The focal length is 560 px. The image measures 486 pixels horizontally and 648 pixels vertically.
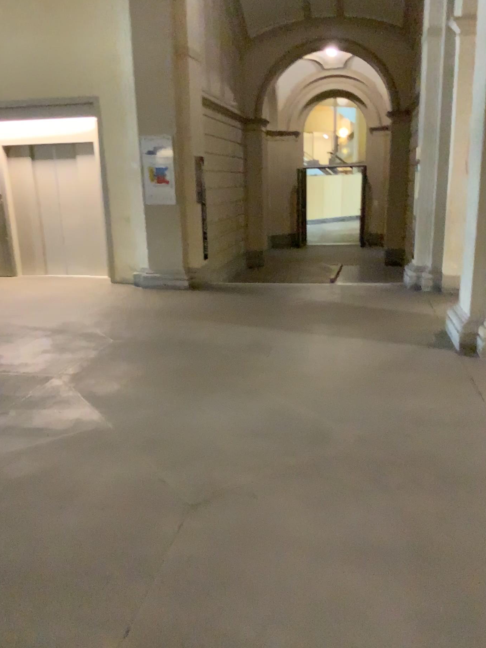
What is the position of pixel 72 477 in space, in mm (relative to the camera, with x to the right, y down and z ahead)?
(-892, 799, 2937)

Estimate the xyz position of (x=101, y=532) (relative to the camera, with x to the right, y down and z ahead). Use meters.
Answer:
(-0.62, 0.92, 2.47)

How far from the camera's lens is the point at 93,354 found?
493 centimetres

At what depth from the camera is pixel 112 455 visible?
315cm

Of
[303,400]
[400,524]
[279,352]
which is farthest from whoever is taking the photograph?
[279,352]

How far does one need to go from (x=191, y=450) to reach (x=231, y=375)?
1228mm

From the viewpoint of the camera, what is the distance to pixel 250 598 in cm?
207

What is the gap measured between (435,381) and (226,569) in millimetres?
2490

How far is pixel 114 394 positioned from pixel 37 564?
6.00 ft

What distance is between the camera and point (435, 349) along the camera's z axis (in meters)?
4.86

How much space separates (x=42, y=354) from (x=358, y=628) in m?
3.81

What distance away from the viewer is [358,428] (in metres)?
3.40

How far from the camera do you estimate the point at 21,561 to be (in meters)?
2.29

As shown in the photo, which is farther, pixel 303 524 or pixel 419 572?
pixel 303 524

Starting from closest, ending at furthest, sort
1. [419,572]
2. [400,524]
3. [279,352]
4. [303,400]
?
[419,572]
[400,524]
[303,400]
[279,352]

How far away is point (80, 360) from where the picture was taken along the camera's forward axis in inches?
189

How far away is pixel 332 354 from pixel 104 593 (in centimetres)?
306

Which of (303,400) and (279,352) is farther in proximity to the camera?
(279,352)

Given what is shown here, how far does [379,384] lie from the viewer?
411cm

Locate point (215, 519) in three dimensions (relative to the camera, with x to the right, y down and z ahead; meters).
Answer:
(-0.12, 0.89, 2.54)

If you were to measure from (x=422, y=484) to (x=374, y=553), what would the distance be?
24.3 inches

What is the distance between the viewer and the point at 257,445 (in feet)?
10.6
